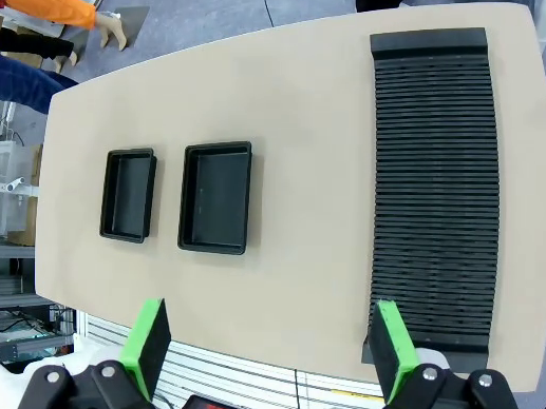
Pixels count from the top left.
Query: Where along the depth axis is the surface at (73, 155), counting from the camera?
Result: About 88.4 centimetres.
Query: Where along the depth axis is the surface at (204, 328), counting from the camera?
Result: About 66.2 centimetres.
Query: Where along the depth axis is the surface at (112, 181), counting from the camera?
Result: About 78.0 centimetres.
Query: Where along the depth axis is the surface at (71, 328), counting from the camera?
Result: About 197.3 centimetres.
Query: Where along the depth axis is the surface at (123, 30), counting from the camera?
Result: About 209.2 centimetres.
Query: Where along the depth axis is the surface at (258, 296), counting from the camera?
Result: About 62.1 centimetres.
